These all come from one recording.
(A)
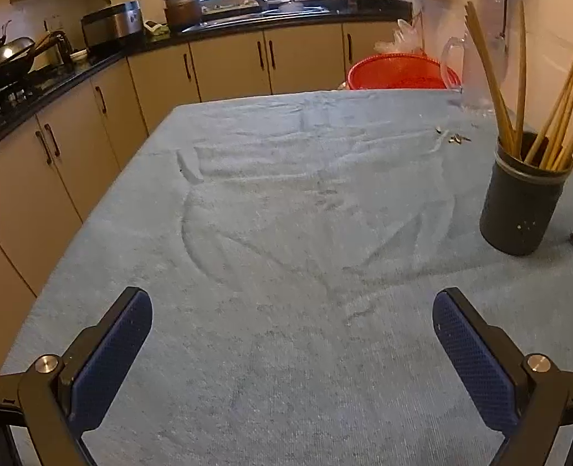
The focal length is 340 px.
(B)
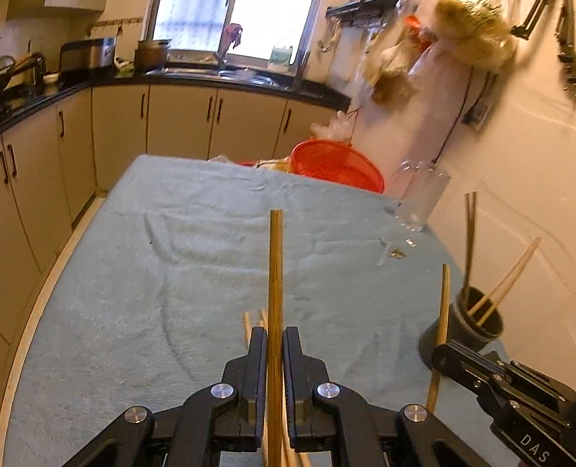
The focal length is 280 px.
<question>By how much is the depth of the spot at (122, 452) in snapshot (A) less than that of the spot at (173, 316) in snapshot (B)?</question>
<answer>3.7 inches</answer>
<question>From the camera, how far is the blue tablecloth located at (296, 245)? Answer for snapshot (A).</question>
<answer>13.1 inches</answer>
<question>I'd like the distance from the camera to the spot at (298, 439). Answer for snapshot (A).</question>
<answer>7.5 inches</answer>
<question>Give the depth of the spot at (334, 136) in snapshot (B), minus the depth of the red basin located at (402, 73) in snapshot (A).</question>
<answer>11.7 inches</answer>
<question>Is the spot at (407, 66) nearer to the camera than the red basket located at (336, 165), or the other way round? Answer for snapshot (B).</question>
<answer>The spot at (407, 66)</answer>
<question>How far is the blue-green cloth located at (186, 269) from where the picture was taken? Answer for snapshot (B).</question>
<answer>13.1 inches</answer>
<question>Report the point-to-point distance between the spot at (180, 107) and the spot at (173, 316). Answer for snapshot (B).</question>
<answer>53.6 inches</answer>
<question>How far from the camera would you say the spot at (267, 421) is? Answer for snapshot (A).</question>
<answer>7.9 inches</answer>
